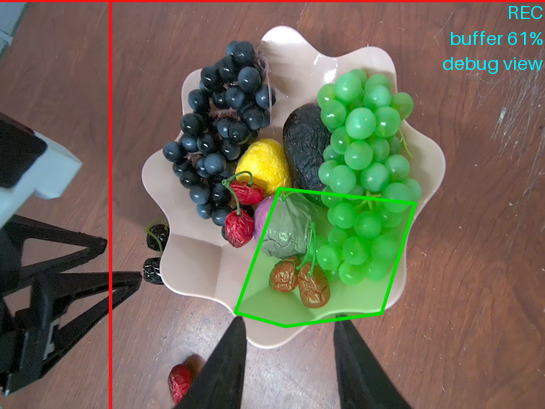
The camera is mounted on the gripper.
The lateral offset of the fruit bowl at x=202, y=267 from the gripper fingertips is 8.0 centimetres left.
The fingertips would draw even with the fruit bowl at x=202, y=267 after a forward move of 10.3 centimetres.
